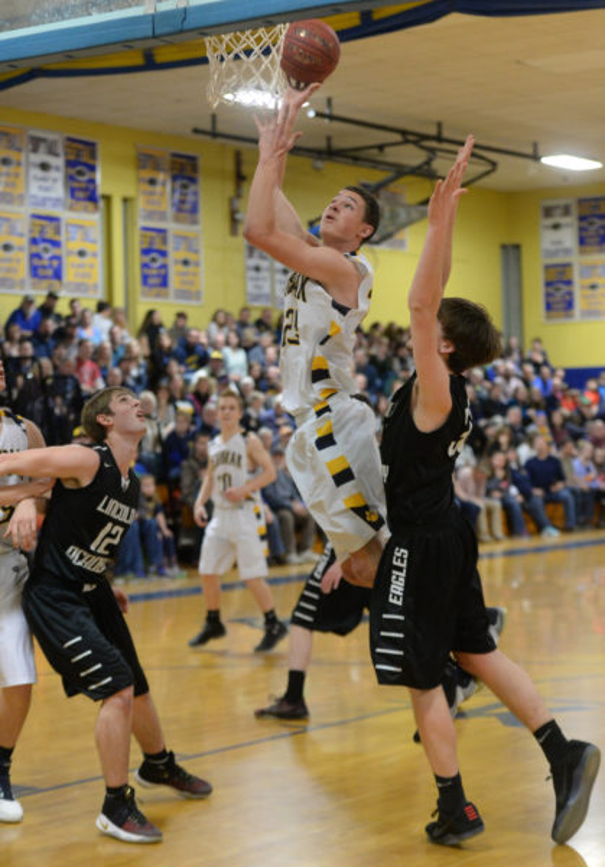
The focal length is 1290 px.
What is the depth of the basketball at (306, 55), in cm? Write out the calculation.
Opposite edges: (301, 20), (301, 91)
Physical size ≈ 25.5 cm
Size in pixels = 91 - 20 = 71 px
Distance from the camera = focal length × physical size / size in pixels = 1290 × 25.5 / 71 = 463.3 cm
